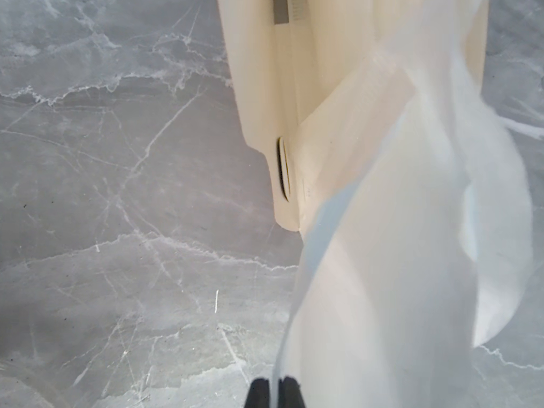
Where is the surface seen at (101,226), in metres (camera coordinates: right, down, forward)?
(-0.093, 0.011, 0.201)

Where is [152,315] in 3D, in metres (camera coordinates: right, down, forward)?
(-0.066, 0.057, 0.201)

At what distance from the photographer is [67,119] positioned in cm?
19.9

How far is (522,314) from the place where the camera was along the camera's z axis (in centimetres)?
18.9

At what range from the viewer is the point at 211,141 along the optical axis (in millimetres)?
194

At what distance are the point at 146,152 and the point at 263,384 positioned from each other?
14.3 centimetres

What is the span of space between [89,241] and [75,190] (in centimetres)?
2.7

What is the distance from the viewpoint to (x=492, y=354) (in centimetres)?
19.1

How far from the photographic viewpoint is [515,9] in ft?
0.59

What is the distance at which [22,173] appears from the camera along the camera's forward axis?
202 millimetres

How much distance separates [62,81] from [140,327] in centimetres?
13.3

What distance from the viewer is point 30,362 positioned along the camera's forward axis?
0.21 m

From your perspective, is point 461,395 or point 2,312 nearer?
point 461,395

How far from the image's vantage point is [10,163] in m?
0.20

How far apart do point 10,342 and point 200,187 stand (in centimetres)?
13.5
